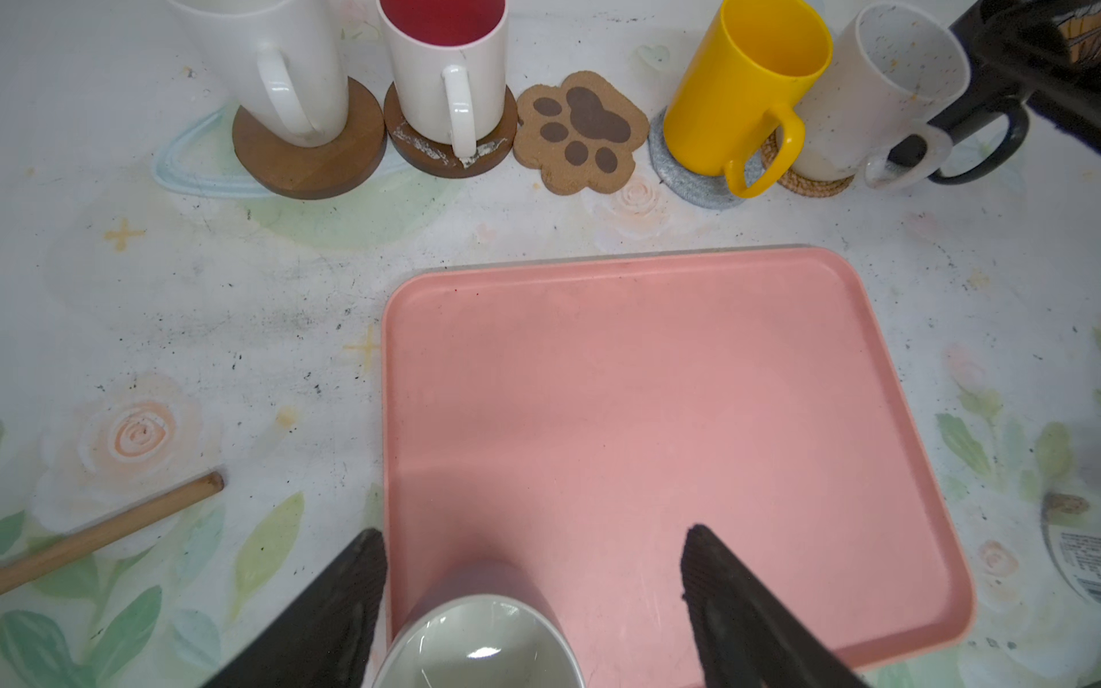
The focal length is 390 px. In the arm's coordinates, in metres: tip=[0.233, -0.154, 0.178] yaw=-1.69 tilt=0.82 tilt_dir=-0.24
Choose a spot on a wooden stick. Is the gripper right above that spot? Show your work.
Wooden stick: pixel (108, 529)
Going straight down, the gripper lands at: (499, 511)
Gap right in the image: about -0.213 m
Gap up in the image: about -0.005 m
Image right, in the arm's axes = (cos(yaw), sin(yaw)) = (cos(-1.69), sin(-1.69)) = (-0.119, -0.993)
Image up, in the arm's axes = (-sin(yaw), cos(yaw)) = (0.993, -0.119)
Move = gap right * image right + gap up * image up = -0.213 * (-0.119, -0.993) + (-0.005) * (0.993, -0.119) = (0.020, 0.212) m
Goal = tip + move = (0.233, -0.154) + (0.020, 0.212) = (0.253, 0.058) m
Length of the move = sqrt(0.020^2 + 0.212^2) = 0.213 m
Lined up (within 0.02 m)? 0.213 >= 0.02, so no
